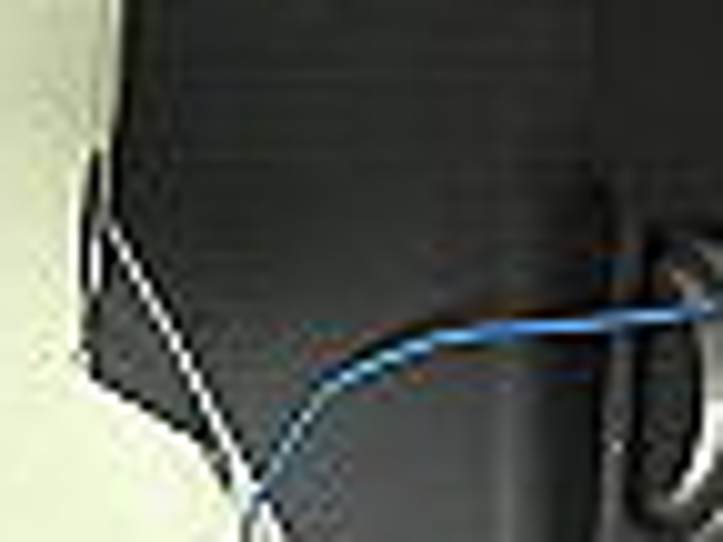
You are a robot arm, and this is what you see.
The z-distance from the camera to pixel (577, 75) is 0.442 metres.
Of the two, pixel (306, 516) and pixel (45, 406), the farther is pixel (45, 406).
From the lens, pixel (185, 346) is about 0.401 metres away.
The z-distance from the camera to pixel (246, 406) is 0.401 metres.
Measured from the camera, pixel (587, 245) is 0.406 metres away.
From the lens, pixel (647, 526) is about 0.385 metres away.
The Euclidean distance from pixel (246, 406) to pixel (587, 245) measures 0.166 metres.
